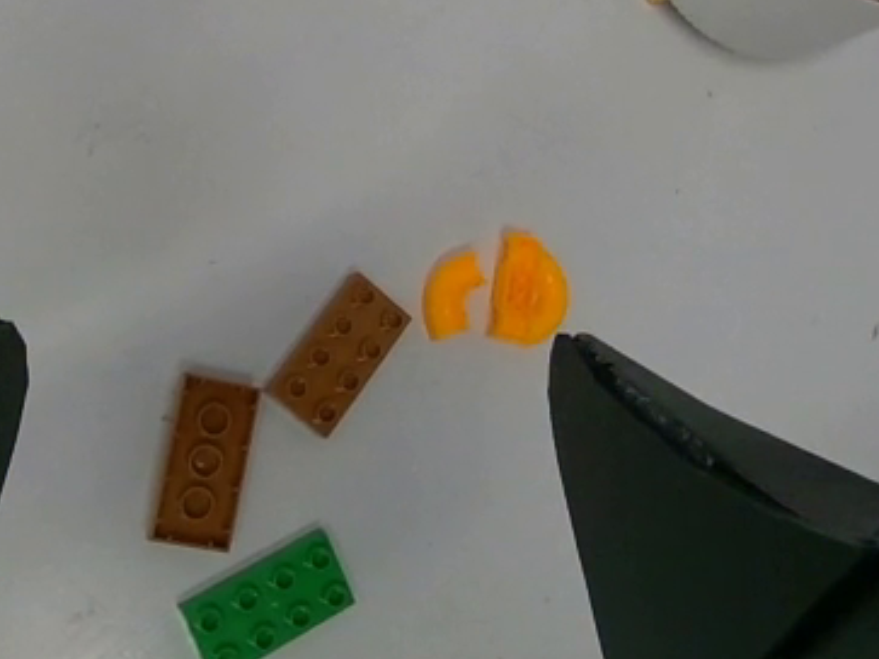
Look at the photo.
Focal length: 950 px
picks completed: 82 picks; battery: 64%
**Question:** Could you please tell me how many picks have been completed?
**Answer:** 82 picks.

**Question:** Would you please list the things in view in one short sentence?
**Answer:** There are two brown toy bricks, a green toy brick, two orange-yellow pieces, dark gripper fingers and part of a pale object at the top right, all on or over a light surface.

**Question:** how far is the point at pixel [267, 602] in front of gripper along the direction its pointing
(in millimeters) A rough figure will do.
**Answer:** around 42 mm

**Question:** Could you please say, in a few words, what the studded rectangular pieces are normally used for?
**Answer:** Building toy models.

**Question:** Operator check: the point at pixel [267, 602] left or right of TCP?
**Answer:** left

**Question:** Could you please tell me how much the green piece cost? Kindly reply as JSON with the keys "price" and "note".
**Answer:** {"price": null, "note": "The photo can't show what the green piece cost."}

